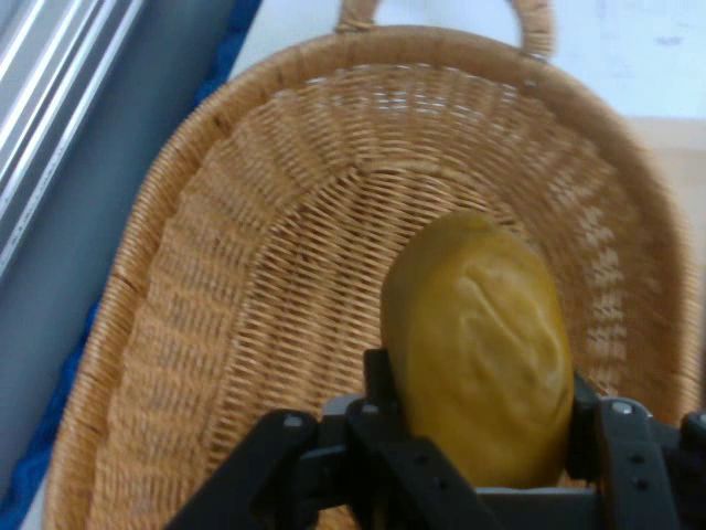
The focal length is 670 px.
**Question:** Taking depth into account, what's the distance between the basket floor @ (276, 330) and the point at (82, 182) in metres?
**Answer:** 0.28 m

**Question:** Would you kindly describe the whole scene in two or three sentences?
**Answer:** A black gripper is holding a rounded, mustard-yellow object with a slightly wrinkled surface over a woven wicker basket. The basket is light brown with a handle at the top. Around it there are pale surfaces, some blue material and a silvery, ridged strip on the left.

**Question:** What's the distance from my viewpoint to the point at (627, 137) in metres?
**Answer:** 0.34 m

**Question:** Compare the depth of the point @ (485, 348) and the point at (316, 336). Which is farther?
**Answer:** the point at (316, 336)

**Question:** Where along the depth axis is the basket floor @ (276, 330), counting from the camera in metres?
**Answer:** 0.39 m

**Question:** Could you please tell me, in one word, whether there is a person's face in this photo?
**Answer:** No

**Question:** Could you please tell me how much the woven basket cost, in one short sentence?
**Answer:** I'm sorry, but I can't tell the basket's price from this photo.

